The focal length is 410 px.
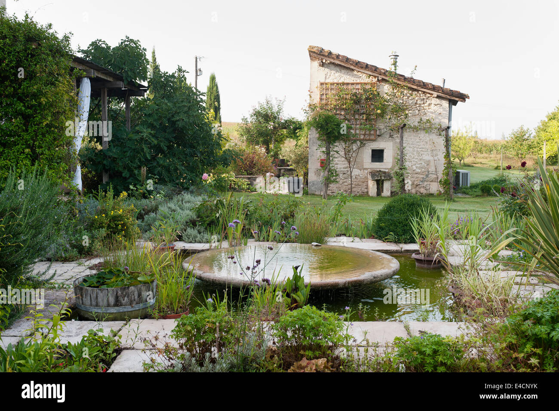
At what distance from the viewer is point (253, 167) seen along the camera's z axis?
17281 millimetres

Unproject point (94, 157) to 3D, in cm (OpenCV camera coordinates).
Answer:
(-404, -104, 894)

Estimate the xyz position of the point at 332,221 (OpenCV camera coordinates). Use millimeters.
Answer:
(880, 271, 6773)

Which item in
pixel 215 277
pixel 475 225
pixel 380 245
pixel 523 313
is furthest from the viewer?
pixel 380 245

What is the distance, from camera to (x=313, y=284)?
3.58 meters

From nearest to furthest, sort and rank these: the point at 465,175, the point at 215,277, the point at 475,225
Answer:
the point at 215,277, the point at 475,225, the point at 465,175

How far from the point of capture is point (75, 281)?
343cm

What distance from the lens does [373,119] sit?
13914mm

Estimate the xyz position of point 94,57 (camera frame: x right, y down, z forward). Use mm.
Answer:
(-4526, -3625, 10023)

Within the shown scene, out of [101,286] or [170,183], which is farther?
[170,183]

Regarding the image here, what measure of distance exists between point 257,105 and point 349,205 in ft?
36.3

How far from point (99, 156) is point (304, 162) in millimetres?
9702

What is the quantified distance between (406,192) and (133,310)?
1234 cm

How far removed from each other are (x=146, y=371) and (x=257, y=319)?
774 mm

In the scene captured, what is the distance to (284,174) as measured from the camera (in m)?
18.4

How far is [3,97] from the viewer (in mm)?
5465

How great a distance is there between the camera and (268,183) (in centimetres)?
1490

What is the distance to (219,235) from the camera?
627cm

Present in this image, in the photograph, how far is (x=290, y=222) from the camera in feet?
21.4

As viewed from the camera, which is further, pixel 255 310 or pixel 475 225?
pixel 475 225

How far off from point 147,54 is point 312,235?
7352 millimetres

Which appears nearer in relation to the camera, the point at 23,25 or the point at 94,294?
the point at 94,294
